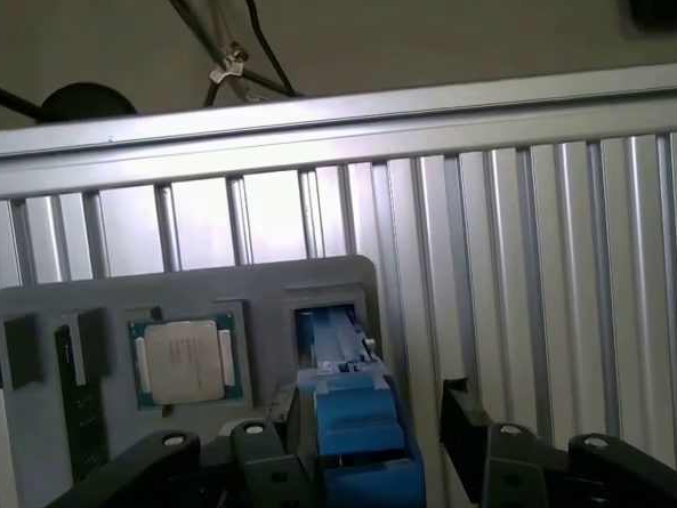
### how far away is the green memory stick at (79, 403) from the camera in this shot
224 millimeters

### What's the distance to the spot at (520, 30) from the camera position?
1072 millimeters

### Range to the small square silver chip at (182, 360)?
229 millimeters

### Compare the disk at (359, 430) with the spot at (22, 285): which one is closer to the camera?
the disk at (359, 430)

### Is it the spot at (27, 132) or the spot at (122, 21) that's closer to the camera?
the spot at (27, 132)

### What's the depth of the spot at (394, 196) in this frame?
251 millimeters

